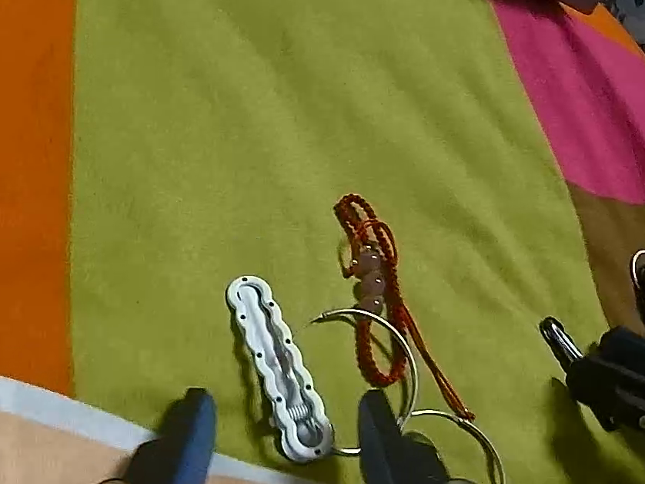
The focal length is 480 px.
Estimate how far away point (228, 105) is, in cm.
16.2
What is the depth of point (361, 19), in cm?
18.8
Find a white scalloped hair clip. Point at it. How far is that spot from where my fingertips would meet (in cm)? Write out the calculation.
Where the fingertips would meet: pixel (286, 406), depth ≈ 13.1 cm
White scalloped hair clip: pixel (282, 374), depth ≈ 12.9 cm
Ahead = object depth − fingertip depth = 12.9 − 13.1 = -0.2 cm
Right of the fingertips ≈ -0.1 cm
Down from the fingertips ≈ -0.9 cm
Straight-line distance = √(ahead² + right² + down²) = √((-0.2)² + (-0.1)² + (-0.9)²) = 0.9 cm
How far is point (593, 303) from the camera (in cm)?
18.2
